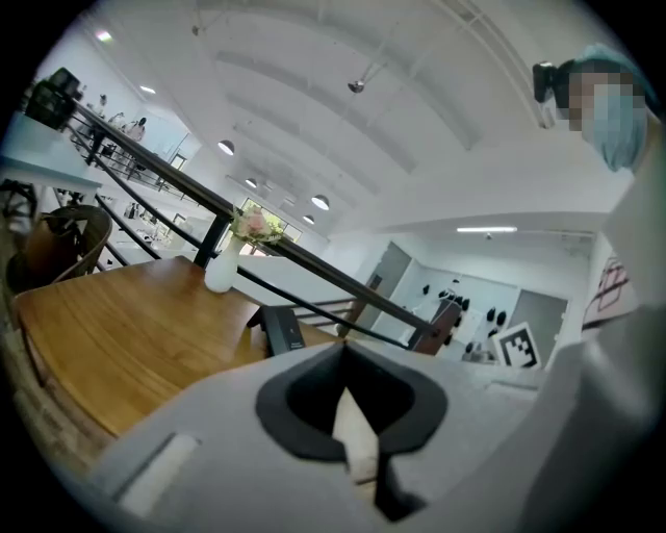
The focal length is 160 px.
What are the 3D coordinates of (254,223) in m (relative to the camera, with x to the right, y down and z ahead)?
(-0.284, -0.144, 0.487)

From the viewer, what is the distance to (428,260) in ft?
14.00

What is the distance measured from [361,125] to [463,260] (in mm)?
4016

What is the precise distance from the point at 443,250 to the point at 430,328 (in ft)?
11.63

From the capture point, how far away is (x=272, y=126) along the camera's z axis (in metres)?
3.59

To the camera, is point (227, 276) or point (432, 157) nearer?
point (227, 276)

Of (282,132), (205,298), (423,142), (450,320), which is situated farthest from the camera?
(282,132)

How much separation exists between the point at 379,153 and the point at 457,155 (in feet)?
6.00

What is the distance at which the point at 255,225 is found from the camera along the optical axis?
486 mm

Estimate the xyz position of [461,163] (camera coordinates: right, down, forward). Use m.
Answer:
(2.060, -1.708, 1.953)

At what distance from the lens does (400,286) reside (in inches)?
176.58

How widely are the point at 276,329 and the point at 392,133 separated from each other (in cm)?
394.2

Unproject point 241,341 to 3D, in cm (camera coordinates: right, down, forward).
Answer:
(-28.1, 22.3, 39.1)

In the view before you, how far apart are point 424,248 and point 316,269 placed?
450.6 centimetres

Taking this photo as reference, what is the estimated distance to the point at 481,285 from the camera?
287.5 centimetres

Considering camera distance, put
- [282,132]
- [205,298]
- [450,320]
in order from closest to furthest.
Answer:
1. [205,298]
2. [450,320]
3. [282,132]

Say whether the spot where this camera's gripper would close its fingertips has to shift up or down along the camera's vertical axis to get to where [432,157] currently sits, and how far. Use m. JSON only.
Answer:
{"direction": "up", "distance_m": 2.319}

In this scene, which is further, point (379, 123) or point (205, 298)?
point (379, 123)

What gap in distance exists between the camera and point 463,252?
3.35m

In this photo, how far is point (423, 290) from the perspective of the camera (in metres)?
4.21

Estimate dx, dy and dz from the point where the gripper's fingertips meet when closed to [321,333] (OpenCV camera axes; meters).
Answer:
(-0.098, 0.302, 0.671)

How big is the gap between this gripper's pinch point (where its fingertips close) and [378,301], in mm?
910

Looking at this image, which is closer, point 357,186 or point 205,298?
point 205,298

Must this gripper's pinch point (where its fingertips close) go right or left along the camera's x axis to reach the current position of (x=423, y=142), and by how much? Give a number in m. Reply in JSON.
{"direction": "right", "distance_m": 1.678}

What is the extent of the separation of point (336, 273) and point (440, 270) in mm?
4234

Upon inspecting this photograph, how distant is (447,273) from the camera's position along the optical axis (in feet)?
12.40

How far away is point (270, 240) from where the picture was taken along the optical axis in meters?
0.54
